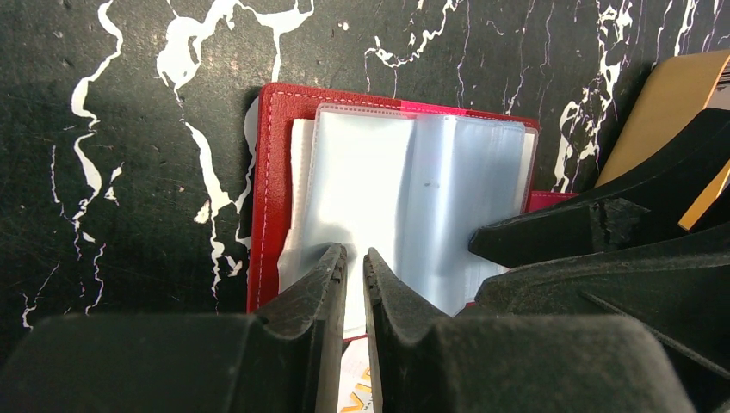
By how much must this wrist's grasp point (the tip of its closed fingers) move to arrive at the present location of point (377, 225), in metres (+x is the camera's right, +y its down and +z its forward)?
(0.010, -0.011, 0.002)

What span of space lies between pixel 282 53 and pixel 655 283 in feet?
0.48

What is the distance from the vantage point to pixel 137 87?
0.10 m

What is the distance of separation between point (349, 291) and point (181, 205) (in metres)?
0.07

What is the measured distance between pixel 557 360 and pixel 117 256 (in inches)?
4.71

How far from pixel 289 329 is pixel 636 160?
0.26 meters

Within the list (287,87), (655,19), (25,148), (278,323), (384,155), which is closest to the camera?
(278,323)

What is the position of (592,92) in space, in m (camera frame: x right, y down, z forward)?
(0.149, -0.075, 0.235)

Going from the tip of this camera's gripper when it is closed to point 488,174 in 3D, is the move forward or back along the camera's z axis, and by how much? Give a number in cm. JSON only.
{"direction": "forward", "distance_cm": 3.1}

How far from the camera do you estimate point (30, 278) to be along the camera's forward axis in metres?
0.10

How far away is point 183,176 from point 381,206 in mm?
73

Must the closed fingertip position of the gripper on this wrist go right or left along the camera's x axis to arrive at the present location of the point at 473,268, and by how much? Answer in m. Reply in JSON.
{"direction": "right", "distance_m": 0.061}

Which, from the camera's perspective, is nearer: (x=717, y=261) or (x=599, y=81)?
(x=717, y=261)

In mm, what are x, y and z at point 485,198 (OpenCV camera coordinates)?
(63, -6, 183)

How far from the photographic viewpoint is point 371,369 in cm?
10.9

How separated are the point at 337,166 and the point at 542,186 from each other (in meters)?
0.15

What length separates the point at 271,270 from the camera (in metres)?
0.13

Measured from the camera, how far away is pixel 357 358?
0.17 metres

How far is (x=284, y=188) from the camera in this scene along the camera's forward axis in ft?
0.42

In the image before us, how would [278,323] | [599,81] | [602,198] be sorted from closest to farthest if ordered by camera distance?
[278,323] → [602,198] → [599,81]

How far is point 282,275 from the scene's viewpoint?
0.14m

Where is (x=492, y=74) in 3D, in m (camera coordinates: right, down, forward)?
(0.066, -0.066, 0.181)

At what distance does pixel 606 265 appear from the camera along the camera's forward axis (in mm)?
124

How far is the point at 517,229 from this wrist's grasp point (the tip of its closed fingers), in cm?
8.4

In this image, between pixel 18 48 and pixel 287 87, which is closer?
pixel 18 48

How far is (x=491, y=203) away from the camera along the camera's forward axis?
0.609 ft

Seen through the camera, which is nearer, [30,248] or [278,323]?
[278,323]
